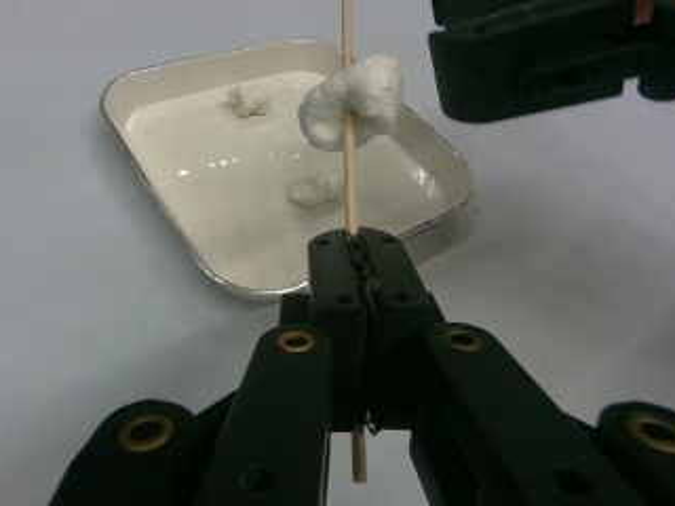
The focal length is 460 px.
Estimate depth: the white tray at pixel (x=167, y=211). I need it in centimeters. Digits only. 18.5
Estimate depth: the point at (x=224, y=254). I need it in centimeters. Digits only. 19.7
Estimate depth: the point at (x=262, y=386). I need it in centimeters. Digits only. 6.1
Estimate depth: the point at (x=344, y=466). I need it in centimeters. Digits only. 15.9
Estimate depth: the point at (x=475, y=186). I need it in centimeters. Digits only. 26.5
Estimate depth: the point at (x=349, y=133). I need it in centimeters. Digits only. 10.0
